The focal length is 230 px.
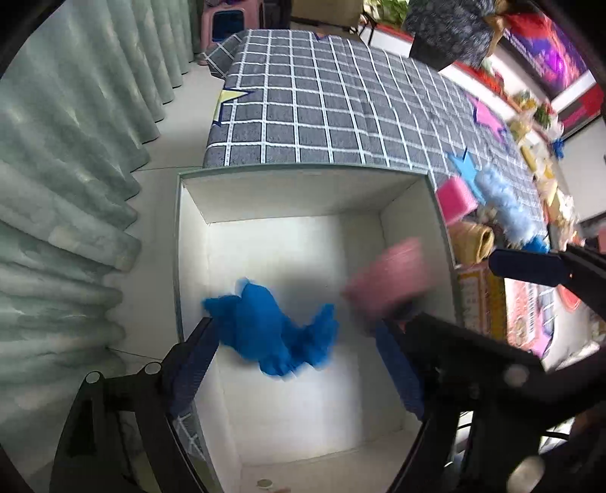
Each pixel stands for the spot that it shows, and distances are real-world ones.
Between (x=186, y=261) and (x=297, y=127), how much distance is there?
0.750 feet

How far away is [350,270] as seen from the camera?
0.800 ft

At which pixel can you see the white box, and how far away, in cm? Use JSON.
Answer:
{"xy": [291, 197], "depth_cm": 20.1}

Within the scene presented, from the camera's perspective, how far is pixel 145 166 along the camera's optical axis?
784mm

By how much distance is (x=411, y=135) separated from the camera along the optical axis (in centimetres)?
30.8

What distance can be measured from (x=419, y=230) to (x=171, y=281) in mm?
783

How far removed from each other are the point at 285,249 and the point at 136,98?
34.36 inches

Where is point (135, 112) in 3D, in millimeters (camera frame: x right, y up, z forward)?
(-606, 545, 584)

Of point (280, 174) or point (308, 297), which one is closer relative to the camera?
point (280, 174)

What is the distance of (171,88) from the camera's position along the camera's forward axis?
0.787 metres

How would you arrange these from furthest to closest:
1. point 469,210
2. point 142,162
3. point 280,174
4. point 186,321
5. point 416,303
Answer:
1. point 142,162
2. point 469,210
3. point 416,303
4. point 280,174
5. point 186,321

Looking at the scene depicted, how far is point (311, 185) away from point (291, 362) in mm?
143

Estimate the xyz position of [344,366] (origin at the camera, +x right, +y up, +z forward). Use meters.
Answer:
(0.049, -0.112, 0.221)

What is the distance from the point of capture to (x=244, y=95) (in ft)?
0.892

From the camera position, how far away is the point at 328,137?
0.278 metres

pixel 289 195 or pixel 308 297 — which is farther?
pixel 308 297

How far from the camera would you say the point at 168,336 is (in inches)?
27.35

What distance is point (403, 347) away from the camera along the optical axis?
0.076m
